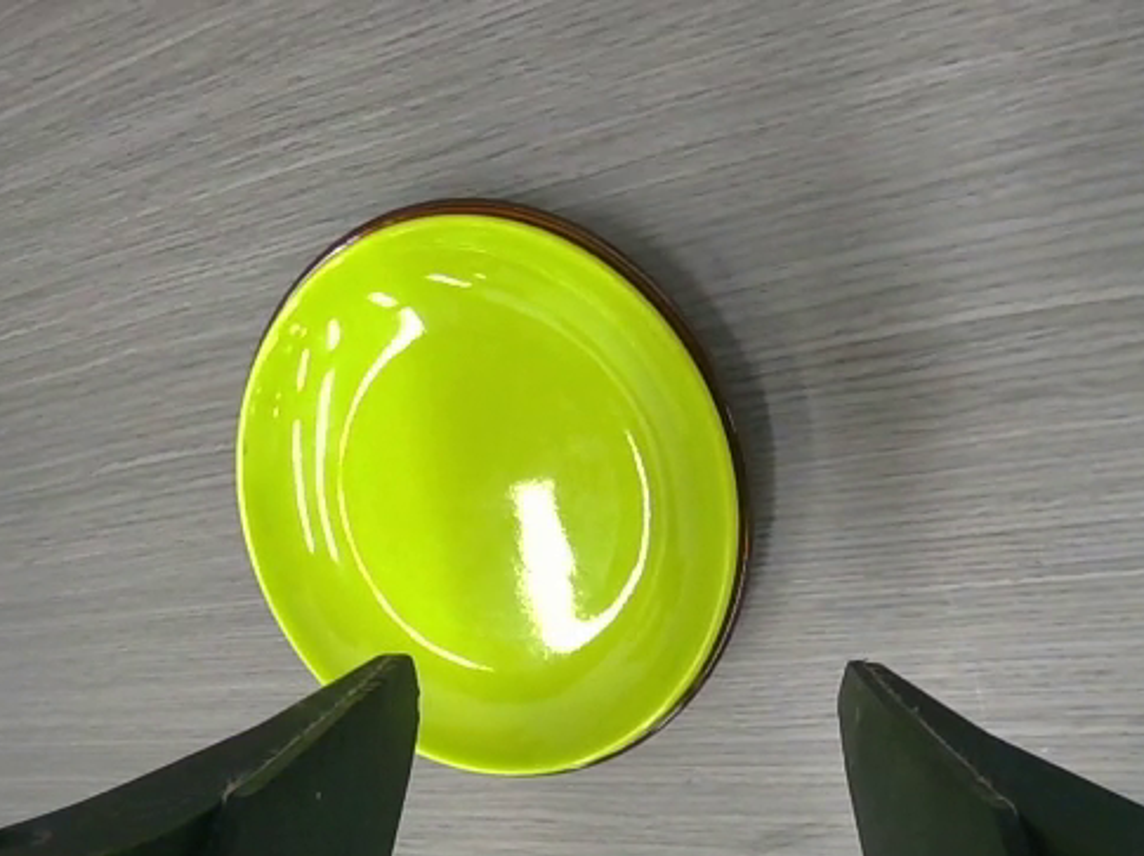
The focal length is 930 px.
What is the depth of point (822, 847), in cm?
26.2
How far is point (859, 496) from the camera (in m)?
0.23
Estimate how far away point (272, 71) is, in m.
0.26
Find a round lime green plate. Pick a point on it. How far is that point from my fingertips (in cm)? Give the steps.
Where the fingertips would meet: at (623, 676), depth ≈ 14.9 cm
Round lime green plate: at (491, 484), depth ≈ 25.8 cm
Forward = object depth - fingertip depth = 25.8 - 14.9 = 10.9 cm
Right of the fingertips ≈ -3.9 cm
Down from the fingertips ≈ -4.0 cm
Straight-line distance = √(forward² + right² + down²) = √(10.9² + (-3.9)² + (-4.0)²) = 12.2 cm
